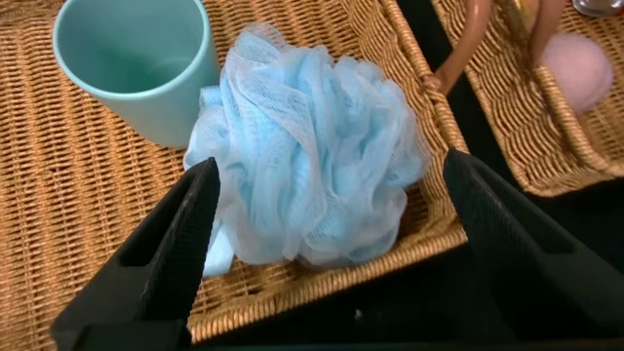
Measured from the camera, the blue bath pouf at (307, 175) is fifteen centimetres away.
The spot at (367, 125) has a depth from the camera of sixteen centimetres.
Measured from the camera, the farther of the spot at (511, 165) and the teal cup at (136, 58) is the spot at (511, 165).
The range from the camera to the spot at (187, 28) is twenty centimetres.
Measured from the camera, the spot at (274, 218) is fifteen centimetres away.
